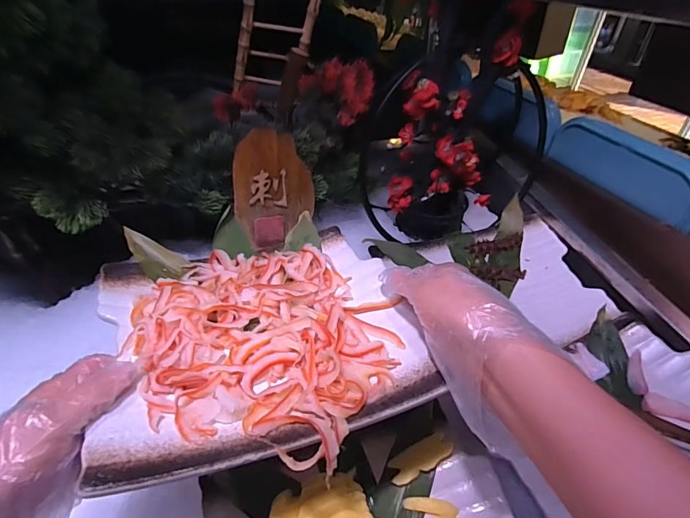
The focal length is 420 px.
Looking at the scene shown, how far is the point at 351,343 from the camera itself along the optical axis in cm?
34.7

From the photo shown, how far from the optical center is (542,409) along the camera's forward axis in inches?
10.14

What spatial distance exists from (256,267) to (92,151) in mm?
200

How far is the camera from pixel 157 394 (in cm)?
29.8

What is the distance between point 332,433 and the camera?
0.961ft

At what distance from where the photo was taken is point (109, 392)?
0.891 feet

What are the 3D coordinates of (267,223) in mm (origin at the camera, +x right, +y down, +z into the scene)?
(-102, -47, 541)

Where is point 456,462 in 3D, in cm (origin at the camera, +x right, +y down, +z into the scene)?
(10.8, 19.7, 41.0)

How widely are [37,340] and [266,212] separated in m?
0.32

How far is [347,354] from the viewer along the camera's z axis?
1.118 ft

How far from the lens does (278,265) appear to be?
1.371 feet

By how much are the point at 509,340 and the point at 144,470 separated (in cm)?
24.3

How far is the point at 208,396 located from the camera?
0.30 metres

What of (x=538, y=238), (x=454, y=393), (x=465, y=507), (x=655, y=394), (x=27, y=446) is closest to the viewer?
(x=27, y=446)

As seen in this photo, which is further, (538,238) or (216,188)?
(538,238)

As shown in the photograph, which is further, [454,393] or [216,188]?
[216,188]

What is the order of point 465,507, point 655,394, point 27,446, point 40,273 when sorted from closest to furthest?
1. point 27,446
2. point 465,507
3. point 655,394
4. point 40,273

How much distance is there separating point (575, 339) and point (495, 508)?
0.23 m

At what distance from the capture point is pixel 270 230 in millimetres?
546

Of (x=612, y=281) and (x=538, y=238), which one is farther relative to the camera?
(x=538, y=238)

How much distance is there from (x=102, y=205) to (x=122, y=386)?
24.5 cm

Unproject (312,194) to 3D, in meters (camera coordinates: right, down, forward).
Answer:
(-0.043, -0.084, 0.538)

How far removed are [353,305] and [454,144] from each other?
12.70 inches
